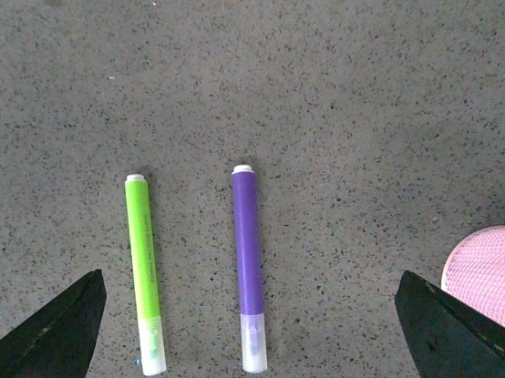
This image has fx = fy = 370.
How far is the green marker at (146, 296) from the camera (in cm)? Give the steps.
Actual size ≈ 13.1 cm
Edge pixels: (136, 175), (154, 375)
Apparent size = √((154 − 136)² + (375 − 175)²) = 201 px
Distance = focal length × actual size ÷ apparent size = 370 × 13.1 ÷ 201 = 24.1 cm
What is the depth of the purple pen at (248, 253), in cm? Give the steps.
Actual size ≈ 13.2 cm
Edge pixels: (243, 165), (255, 373)
Apparent size = √((255 − 243)² + (373 − 165)²) = 208 px
Distance = focal length × actual size ÷ apparent size = 370 × 13.2 ÷ 208 = 23.5 cm
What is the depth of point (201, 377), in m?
0.236
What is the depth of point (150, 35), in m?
0.277
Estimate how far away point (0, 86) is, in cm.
28.5
